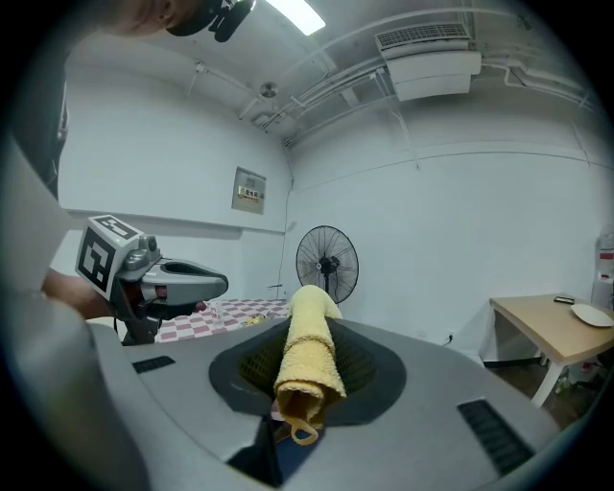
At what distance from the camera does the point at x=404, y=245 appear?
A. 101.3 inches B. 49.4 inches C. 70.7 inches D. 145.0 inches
B
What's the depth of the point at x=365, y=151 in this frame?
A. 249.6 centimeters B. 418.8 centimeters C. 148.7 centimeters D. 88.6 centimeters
C
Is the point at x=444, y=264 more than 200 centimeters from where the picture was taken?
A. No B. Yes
A
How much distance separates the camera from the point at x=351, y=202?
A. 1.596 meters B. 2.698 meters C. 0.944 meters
A
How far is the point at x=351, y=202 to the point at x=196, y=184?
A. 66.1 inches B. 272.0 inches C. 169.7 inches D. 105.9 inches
A
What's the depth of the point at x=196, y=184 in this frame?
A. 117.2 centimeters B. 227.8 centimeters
A
